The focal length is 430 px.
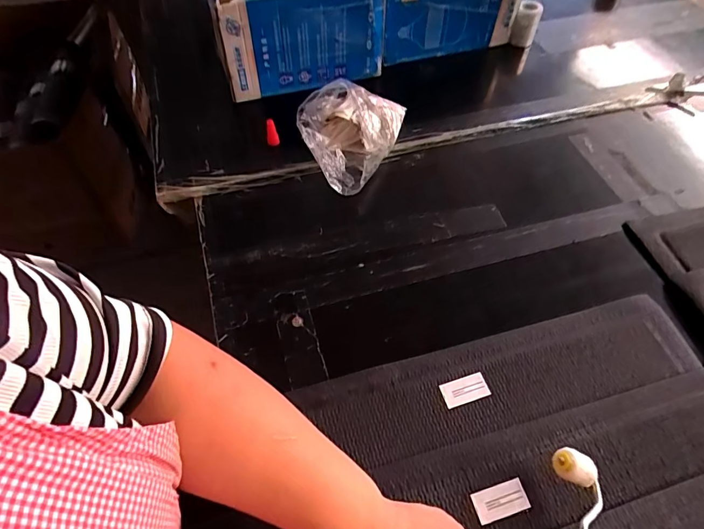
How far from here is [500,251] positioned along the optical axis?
57.3cm

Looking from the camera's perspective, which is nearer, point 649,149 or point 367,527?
point 367,527

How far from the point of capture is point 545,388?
0.459m

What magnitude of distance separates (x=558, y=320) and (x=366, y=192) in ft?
1.024

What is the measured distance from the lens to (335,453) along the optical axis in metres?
0.340

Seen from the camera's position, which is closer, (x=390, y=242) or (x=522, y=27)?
(x=390, y=242)

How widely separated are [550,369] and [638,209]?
0.308m

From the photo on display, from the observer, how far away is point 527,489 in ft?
1.313

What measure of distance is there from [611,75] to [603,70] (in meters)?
0.021

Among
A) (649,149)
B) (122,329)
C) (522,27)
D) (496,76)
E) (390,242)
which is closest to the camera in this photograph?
(122,329)

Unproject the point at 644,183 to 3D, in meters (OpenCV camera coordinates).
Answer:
(0.440, -0.122, 0.648)

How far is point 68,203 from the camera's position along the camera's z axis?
1131 mm

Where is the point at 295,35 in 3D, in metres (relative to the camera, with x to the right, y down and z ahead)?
(-0.096, -0.386, 0.727)

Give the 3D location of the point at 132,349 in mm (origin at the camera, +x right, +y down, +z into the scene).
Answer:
(-149, 58, 293)

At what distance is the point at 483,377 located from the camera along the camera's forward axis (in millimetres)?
469

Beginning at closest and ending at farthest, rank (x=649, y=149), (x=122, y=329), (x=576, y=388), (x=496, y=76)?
(x=122, y=329)
(x=576, y=388)
(x=649, y=149)
(x=496, y=76)

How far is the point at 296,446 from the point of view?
319 millimetres

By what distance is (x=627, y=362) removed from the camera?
47.7 centimetres

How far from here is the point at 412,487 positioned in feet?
1.325

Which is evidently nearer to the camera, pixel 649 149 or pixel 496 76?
pixel 649 149

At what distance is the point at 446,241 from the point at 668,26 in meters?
0.799

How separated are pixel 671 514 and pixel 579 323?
7.73 inches

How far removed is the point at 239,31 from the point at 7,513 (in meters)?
0.655
